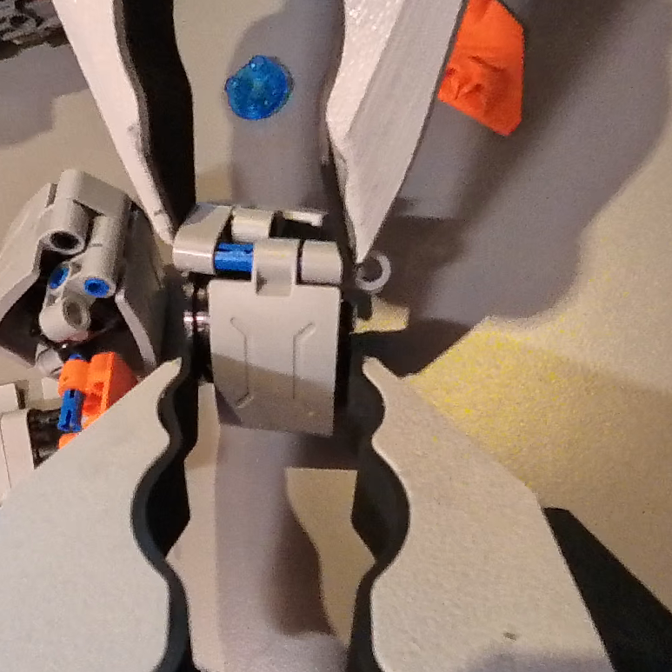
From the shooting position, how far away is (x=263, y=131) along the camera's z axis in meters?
0.19

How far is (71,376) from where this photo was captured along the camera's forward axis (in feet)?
0.51

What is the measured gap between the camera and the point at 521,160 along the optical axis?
0.554ft

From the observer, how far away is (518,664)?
0.228 feet

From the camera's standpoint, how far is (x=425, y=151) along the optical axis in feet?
0.58

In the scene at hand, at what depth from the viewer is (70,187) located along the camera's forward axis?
0.14 metres

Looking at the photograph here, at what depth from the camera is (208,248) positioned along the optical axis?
128 mm

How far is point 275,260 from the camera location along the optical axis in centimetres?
12.8
